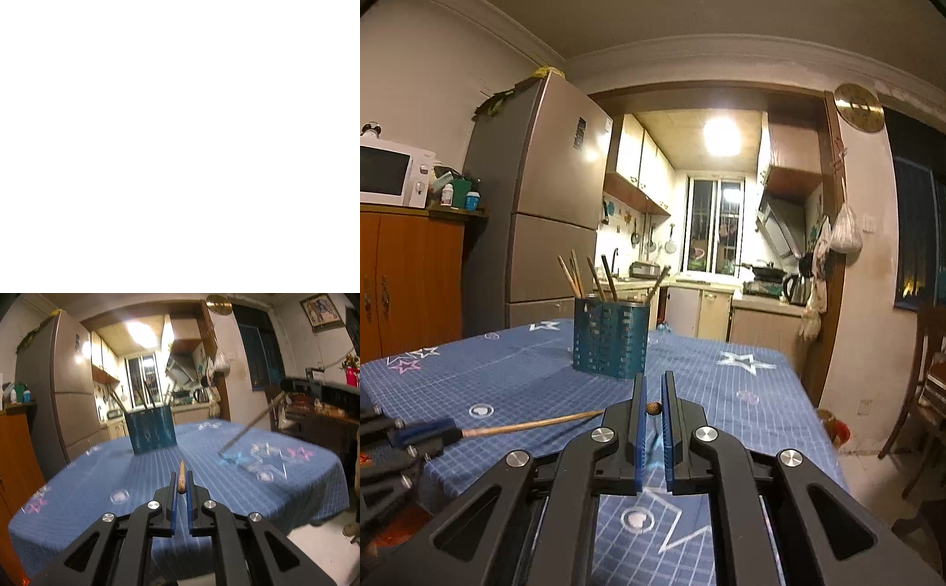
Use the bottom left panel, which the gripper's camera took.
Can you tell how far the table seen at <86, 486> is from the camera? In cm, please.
28.1 cm, roughly.
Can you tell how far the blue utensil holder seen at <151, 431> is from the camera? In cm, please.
44.2 cm, roughly.
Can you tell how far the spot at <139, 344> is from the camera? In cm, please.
266.6 cm, roughly.
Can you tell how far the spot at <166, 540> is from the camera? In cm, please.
13.2 cm, roughly.
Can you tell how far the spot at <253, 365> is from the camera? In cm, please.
150.1 cm, roughly.
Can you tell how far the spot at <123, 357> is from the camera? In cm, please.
308.6 cm, roughly.
